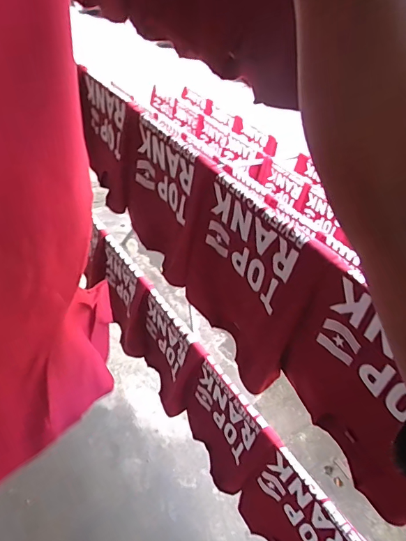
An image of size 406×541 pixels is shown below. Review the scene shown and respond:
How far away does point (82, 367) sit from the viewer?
1.639 ft

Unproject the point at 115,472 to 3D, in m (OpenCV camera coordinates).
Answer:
(-0.333, 0.768, 1.522)

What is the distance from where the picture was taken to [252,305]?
0.79 meters

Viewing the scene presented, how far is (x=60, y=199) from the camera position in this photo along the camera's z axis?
11.94 inches

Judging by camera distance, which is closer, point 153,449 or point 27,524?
point 27,524

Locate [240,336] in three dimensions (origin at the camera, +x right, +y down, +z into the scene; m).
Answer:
(0.081, 0.143, 0.871)

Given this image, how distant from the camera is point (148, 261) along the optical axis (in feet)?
7.89

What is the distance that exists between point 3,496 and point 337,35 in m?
1.69

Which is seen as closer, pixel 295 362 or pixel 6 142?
pixel 6 142

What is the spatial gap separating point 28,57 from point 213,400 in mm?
1041

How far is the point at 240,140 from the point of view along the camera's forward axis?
7.848ft

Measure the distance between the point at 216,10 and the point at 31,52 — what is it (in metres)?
0.44

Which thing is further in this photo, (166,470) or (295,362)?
(166,470)

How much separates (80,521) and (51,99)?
153.8cm

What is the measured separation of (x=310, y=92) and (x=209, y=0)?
440mm

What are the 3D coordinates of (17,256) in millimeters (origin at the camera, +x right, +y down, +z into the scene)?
(-144, -11, 310)

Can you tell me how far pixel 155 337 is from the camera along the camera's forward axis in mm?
1322

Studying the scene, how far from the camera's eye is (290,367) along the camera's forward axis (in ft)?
2.52

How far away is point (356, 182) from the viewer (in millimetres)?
239

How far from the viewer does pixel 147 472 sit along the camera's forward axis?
1548 mm

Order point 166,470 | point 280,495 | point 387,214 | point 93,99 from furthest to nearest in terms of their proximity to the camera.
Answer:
point 166,470, point 93,99, point 280,495, point 387,214

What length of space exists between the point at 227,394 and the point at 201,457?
2.361 ft

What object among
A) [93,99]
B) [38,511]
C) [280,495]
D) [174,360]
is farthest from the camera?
[38,511]
